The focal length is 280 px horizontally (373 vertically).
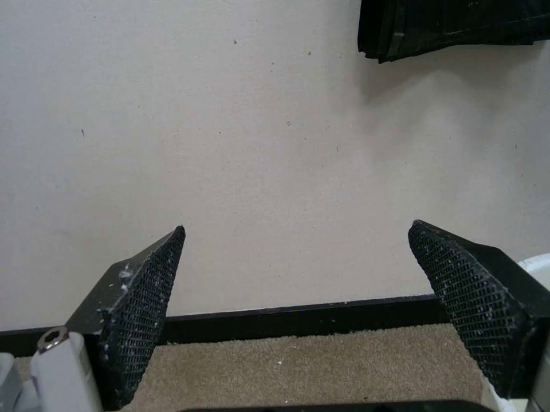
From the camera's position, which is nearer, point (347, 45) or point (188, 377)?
point (347, 45)

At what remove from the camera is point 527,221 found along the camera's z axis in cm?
49.0

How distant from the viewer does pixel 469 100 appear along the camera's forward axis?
42.6 cm

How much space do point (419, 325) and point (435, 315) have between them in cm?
3.2

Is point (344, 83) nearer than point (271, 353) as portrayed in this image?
Yes

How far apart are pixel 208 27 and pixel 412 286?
0.50 meters

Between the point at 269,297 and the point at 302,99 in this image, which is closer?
the point at 302,99

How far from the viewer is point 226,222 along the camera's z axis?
1.646ft

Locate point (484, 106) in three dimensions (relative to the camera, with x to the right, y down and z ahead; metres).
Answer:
(0.325, -0.118, 0.428)

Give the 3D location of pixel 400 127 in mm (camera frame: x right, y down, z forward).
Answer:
(200, -96, 442)

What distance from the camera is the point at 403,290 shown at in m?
0.54

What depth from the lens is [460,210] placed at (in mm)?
488

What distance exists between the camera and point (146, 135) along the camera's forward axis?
0.45 m

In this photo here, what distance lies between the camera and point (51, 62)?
41.4 cm

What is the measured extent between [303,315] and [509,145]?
1.363ft

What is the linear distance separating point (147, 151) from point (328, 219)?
1.052 feet

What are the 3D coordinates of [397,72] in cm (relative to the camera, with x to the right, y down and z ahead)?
(18.4, -15.2, 41.5)

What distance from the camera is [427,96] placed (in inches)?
16.75

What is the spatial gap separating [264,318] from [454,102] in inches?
17.23

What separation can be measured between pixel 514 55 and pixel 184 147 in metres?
0.51

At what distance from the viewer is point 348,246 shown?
1.692 feet
